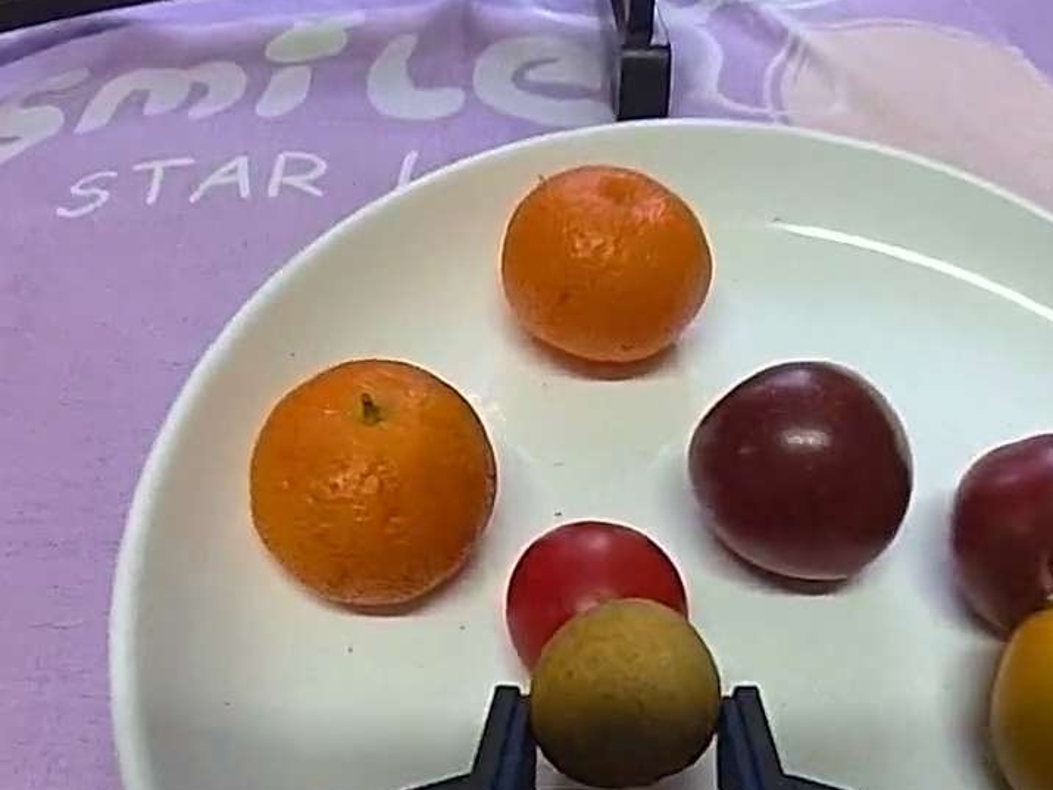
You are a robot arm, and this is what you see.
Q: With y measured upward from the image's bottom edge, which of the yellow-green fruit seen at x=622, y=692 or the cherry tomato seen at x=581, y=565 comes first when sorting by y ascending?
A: the yellow-green fruit
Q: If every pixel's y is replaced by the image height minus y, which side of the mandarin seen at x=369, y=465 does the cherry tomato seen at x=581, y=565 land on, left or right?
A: right
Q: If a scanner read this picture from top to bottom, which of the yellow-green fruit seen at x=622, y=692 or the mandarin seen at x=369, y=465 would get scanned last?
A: the yellow-green fruit
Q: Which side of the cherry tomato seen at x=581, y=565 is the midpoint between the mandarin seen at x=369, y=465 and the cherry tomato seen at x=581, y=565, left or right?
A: left
